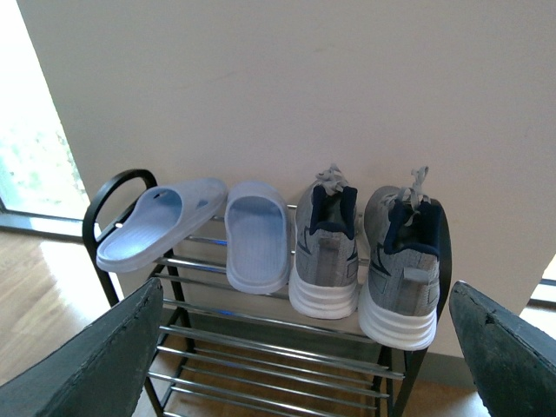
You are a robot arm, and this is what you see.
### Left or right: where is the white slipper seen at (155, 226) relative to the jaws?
left

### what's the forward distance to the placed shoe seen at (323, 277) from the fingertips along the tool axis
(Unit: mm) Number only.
219

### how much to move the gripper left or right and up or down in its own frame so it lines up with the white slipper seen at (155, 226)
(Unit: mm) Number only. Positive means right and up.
[-176, -181]

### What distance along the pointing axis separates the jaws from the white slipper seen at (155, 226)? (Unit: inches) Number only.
12.6

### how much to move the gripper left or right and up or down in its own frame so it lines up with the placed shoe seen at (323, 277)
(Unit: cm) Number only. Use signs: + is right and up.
[+4.1, -18.4]

